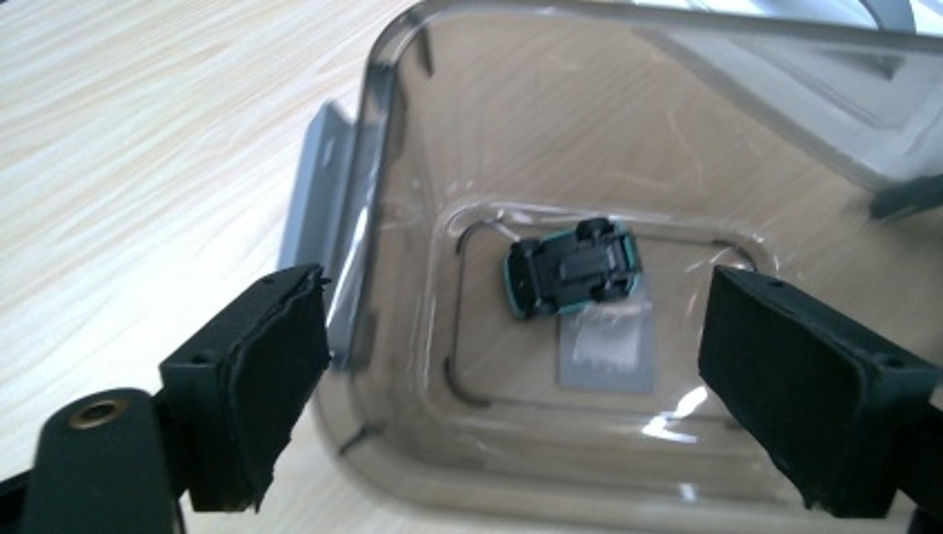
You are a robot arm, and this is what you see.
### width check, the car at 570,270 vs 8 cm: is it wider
No.

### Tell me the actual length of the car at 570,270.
Maybe 6.9 cm.

